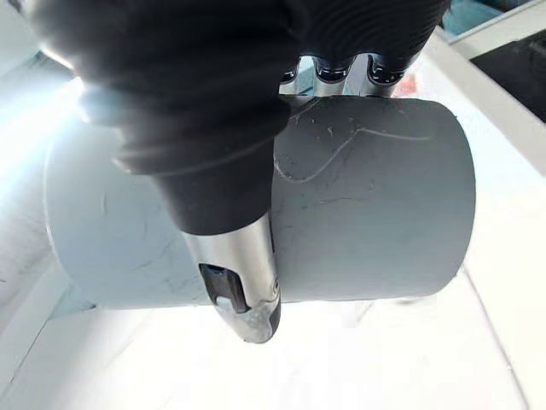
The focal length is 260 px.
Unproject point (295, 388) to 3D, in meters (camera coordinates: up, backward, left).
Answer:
(-0.474, -0.709, -0.079)

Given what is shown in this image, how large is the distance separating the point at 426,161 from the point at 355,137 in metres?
0.028

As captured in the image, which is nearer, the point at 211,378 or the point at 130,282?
the point at 130,282

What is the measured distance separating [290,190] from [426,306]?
786 millimetres

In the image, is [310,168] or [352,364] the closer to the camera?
[310,168]

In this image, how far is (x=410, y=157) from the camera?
0.319 feet

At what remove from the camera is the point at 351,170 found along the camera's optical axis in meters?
0.096

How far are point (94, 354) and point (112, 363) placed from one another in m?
0.121

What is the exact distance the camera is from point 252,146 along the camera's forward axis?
58 mm

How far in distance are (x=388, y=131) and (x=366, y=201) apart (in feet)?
0.095

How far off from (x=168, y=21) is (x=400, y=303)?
0.853m

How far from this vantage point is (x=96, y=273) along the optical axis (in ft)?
0.305

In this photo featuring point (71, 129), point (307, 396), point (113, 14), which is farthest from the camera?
point (307, 396)

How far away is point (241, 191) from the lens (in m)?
0.063

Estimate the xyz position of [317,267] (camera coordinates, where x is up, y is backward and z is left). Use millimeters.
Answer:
(-20, -100, -20)

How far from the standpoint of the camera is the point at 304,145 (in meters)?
0.095

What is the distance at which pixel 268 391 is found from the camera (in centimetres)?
73.0

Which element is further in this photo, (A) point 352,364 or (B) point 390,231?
(A) point 352,364

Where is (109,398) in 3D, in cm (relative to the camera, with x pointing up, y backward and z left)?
(-62.7, -87.6, 54.0)

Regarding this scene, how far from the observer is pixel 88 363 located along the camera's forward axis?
998 millimetres

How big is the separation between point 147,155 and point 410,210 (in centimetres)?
8.8

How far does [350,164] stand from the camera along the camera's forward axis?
9.6 cm

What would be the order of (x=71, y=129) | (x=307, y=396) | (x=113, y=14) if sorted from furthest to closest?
(x=307, y=396)
(x=71, y=129)
(x=113, y=14)
